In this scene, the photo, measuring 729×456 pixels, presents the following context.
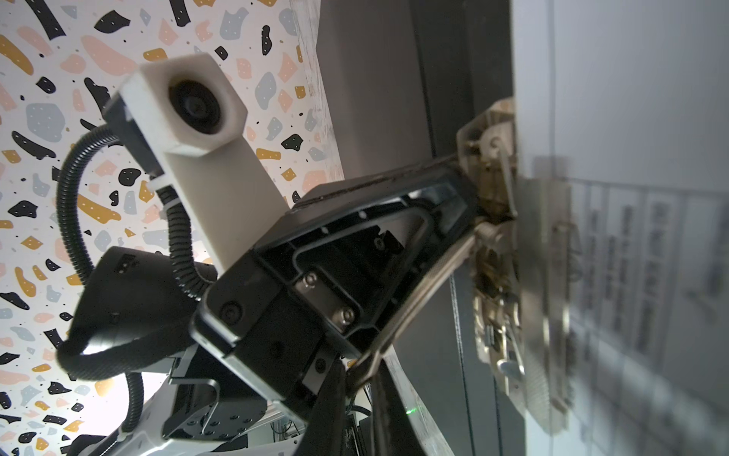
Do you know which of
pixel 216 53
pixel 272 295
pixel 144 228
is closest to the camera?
pixel 272 295

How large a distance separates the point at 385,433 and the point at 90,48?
2.093ft

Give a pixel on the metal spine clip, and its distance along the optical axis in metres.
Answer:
[489,198], 0.073 metres

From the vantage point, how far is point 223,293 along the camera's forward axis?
91 millimetres

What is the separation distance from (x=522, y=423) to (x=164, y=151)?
0.518 feet

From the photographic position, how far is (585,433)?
64mm

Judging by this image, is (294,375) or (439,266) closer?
(439,266)

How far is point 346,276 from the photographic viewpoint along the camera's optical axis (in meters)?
0.11

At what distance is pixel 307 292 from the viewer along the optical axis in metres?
0.10

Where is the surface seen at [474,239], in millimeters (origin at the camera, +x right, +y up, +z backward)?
(34, -4, -74)

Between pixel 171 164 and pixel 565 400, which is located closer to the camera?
pixel 565 400

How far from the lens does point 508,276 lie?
0.07 meters

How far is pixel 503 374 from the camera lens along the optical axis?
0.09 metres

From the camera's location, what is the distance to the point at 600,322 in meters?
0.05

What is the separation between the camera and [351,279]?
4.32 inches

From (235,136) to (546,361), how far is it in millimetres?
134

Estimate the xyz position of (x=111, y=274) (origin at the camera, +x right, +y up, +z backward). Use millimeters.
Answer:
(-132, -24, -136)

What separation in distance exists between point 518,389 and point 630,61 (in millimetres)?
88
